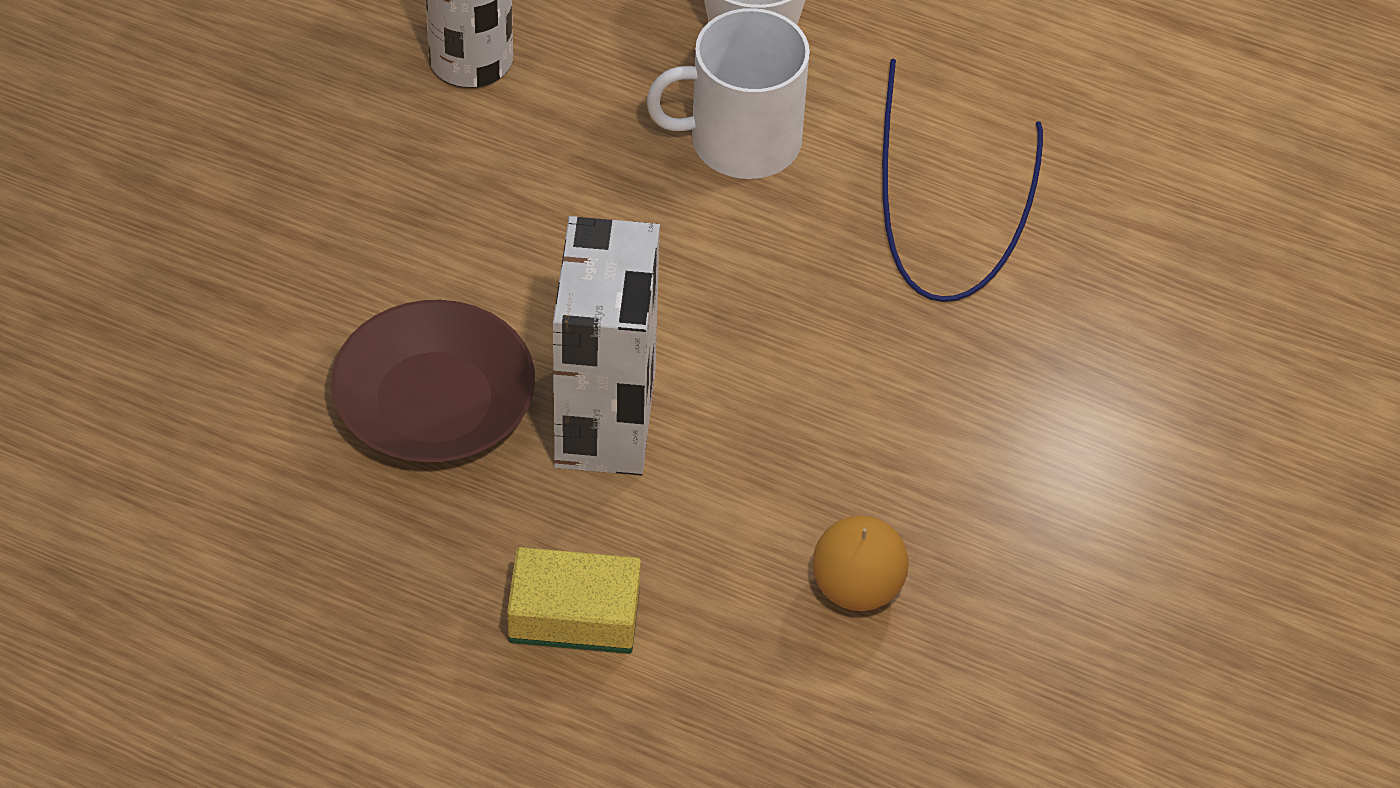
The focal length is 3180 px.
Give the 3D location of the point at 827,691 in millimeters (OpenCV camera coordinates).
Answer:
(87, 202, 2158)

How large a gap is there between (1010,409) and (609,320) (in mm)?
341

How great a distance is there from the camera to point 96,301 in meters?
2.340

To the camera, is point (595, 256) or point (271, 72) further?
point (271, 72)

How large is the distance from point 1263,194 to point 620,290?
572 millimetres

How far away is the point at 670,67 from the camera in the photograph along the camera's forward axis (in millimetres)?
2497

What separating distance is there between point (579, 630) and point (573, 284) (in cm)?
23.4

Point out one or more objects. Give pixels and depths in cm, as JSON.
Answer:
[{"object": "plate", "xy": [433, 380], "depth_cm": 230.1}]

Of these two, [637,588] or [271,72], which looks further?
[271,72]

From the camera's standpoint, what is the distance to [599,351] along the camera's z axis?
7.048 ft

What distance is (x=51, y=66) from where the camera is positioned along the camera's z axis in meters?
2.478

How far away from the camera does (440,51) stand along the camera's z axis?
2451 millimetres

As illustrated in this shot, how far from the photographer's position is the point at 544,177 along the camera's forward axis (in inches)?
95.47

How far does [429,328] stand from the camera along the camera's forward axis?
231.8 cm

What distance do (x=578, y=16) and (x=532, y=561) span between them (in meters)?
0.549

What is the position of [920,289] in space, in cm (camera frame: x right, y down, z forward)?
(16.4, -7.8, 236.4)

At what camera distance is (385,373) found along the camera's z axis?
7.555 feet

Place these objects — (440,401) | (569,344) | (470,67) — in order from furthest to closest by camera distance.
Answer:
1. (470,67)
2. (440,401)
3. (569,344)
